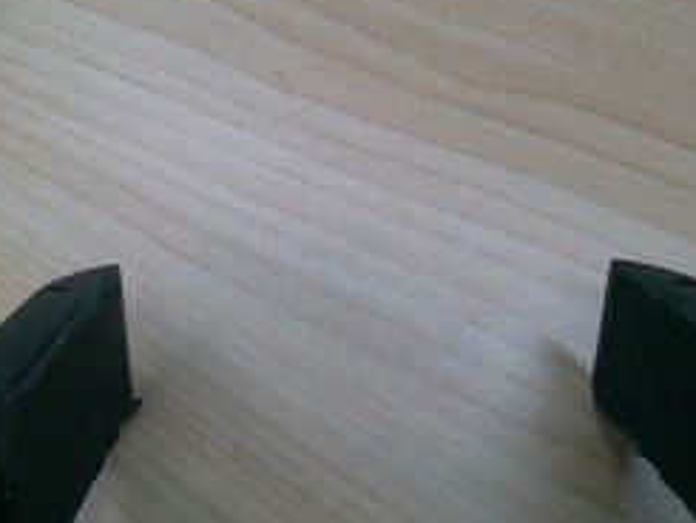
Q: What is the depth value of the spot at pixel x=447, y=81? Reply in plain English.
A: The spot at pixel x=447, y=81 has a depth from the camera of 13.9 centimetres.
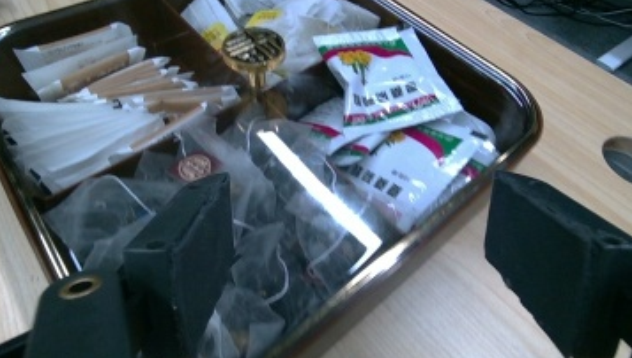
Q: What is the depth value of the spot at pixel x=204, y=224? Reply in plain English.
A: The spot at pixel x=204, y=224 has a depth from the camera of 8.1 centimetres.
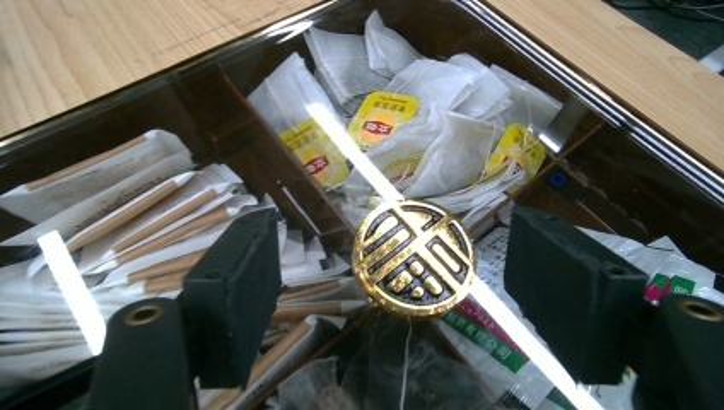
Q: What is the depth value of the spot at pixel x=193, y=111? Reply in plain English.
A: The spot at pixel x=193, y=111 has a depth from the camera of 16.8 centimetres.
